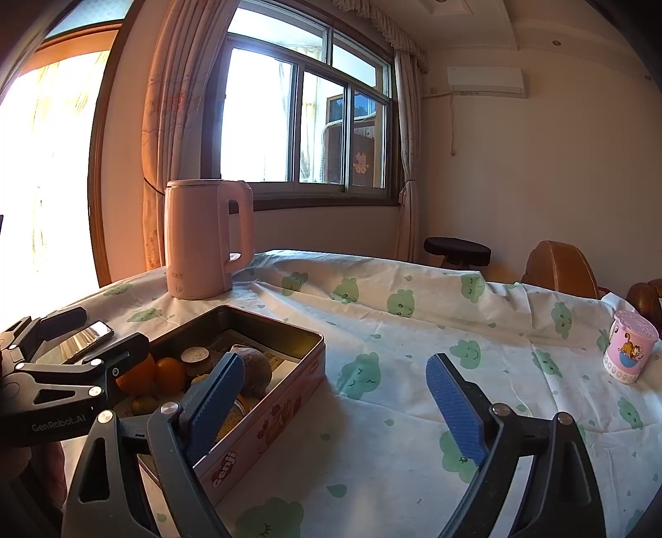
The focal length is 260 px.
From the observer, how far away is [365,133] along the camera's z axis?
191.4 centimetres

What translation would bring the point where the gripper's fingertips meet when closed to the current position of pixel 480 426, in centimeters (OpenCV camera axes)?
(4.3, 0.6, -7.1)

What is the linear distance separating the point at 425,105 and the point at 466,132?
540 millimetres

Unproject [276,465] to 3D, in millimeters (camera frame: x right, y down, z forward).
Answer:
(-43, 133, 150)

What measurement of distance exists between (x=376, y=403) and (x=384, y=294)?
0.690ft

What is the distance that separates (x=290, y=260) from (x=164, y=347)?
295 mm

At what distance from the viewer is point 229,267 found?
0.438 metres

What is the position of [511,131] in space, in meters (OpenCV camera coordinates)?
(1.639, -1.421, 1.593)

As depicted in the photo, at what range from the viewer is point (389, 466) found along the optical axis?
0.150m

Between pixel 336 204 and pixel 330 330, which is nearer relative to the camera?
pixel 330 330

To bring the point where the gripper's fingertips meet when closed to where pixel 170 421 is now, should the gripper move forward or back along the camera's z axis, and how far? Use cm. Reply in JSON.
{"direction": "back", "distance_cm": 6.9}

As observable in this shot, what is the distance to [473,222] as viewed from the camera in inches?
83.53

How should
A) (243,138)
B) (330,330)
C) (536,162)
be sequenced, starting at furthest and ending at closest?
(536,162)
(243,138)
(330,330)

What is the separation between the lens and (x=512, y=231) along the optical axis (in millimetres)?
1881

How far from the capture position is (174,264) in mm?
392

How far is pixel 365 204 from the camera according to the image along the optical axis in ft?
6.336

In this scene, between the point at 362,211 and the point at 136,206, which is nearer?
the point at 136,206

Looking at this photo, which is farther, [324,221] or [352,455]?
[324,221]

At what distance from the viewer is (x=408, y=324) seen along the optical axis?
354 millimetres

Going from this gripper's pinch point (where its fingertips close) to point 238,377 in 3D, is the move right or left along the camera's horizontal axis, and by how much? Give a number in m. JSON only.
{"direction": "left", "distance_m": 0.043}

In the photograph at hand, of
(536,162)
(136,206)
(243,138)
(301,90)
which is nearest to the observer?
(136,206)

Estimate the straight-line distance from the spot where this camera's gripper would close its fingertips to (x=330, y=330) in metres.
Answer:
0.198

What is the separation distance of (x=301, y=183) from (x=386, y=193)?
3.290ft

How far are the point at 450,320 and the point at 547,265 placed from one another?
4.050ft

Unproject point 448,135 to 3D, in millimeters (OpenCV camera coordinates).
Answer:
(1139, -1490, 2026)

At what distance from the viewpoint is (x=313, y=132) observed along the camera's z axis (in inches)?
59.52

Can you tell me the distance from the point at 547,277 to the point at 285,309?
1372mm
